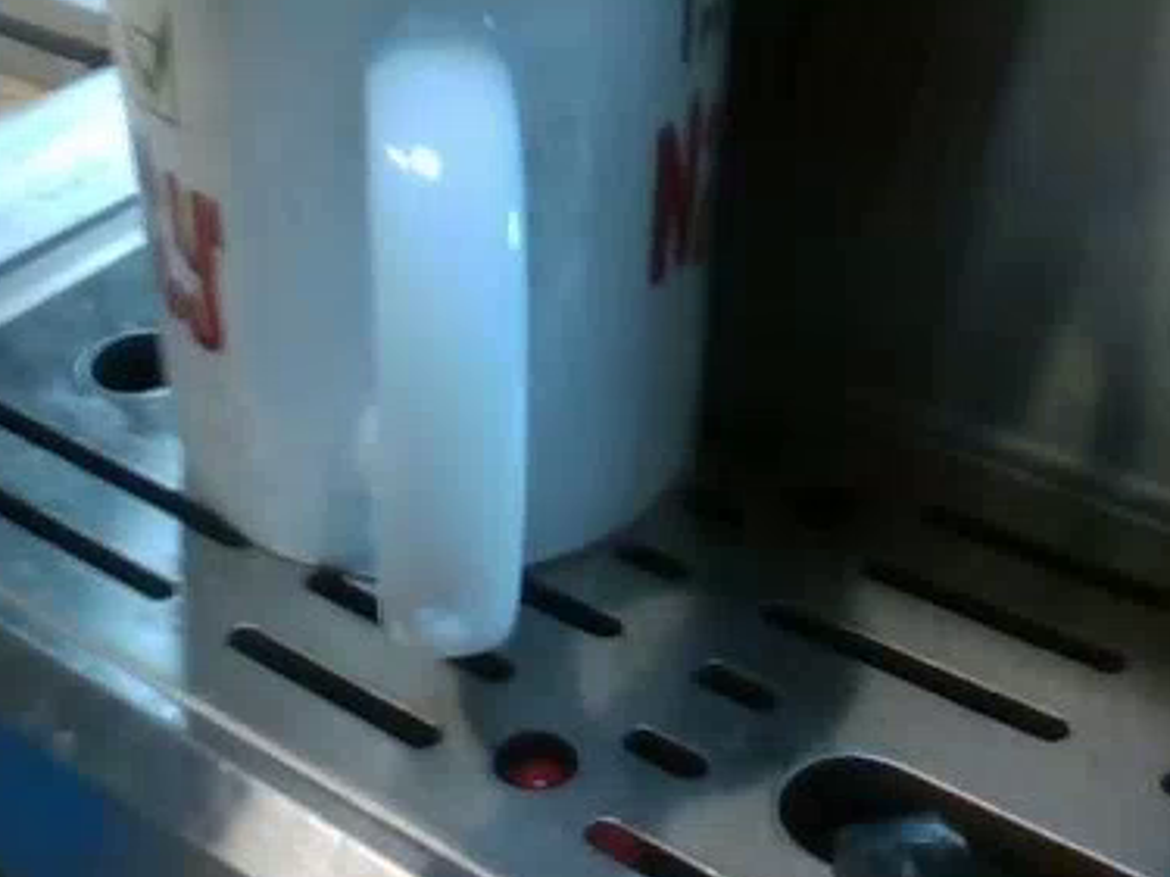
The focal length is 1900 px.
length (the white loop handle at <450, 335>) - 6.9 centimeters
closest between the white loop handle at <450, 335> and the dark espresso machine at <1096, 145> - the white loop handle
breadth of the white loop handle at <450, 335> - 1.6 centimeters
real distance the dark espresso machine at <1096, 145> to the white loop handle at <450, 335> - 10.4 centimeters
